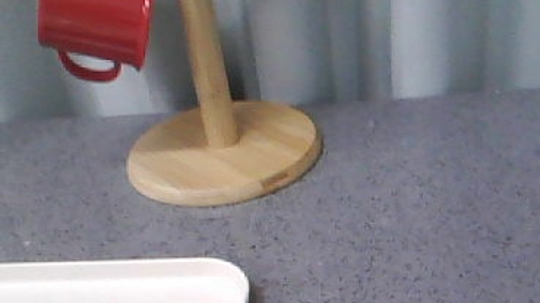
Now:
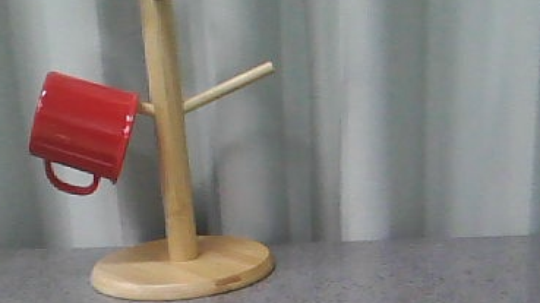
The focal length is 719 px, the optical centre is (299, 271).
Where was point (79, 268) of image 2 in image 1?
[114, 152]
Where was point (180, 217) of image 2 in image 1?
[216, 101]
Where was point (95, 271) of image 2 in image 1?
[131, 166]
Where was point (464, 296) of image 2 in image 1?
[537, 193]
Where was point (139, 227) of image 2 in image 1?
[169, 90]
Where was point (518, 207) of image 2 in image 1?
out of view
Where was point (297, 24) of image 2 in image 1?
out of view
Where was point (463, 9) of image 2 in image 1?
out of view
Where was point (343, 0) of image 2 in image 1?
out of view
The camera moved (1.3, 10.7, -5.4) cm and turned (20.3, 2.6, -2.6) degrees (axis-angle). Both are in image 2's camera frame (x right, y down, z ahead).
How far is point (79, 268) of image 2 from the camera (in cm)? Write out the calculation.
Same point in image 1: (114, 152)
Lens distortion: small
With the camera's turn undone = (114, 152) rotated by (-20.3, -2.6, 2.6) degrees = (78, 400)
Disparity in y = 400 − 268 = 132 px
Pixels from centre = 400 − 271 = 129 px
Depth = (focal length × move down − pixels from centre × move ahead) / disparity = (719 × 10.7 − 129 × (-5.4)) / 132 = (7693.3 − (-696.6)) / 132 = 8389.9 / 132 = 63.6 cm
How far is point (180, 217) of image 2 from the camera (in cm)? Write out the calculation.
Same point in image 1: (216, 101)
Lens distortion: small
With the camera's turn undone = (216, 101) rotated by (-20.3, -2.6, 2.6) degrees = (186, 355)
Disparity in y = 355 − 217 = 138 px
Pixels from centre = 355 − 271 = 84 px
Depth = (focal length × move down − pixels from centre × move ahead) / disparity = (719 × 10.7 − 84 × (-5.4)) / 138 = (7693.3 − (-453.6)) / 138 = 8146.9 / 138 = 59.0 cm
